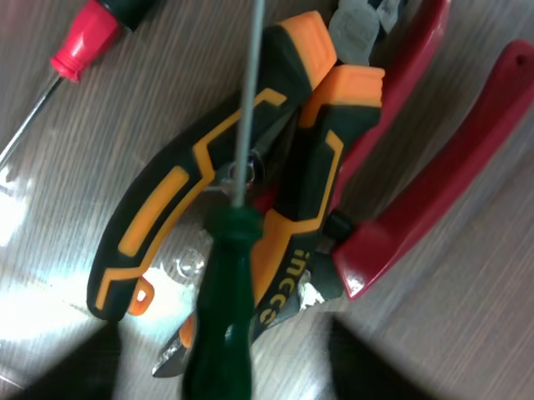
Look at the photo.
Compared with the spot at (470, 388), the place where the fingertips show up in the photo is higher.
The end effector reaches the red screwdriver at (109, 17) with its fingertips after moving 1 inch left, 3 inches up and 2 inches forward.
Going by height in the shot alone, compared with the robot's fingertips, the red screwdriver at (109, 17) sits higher.
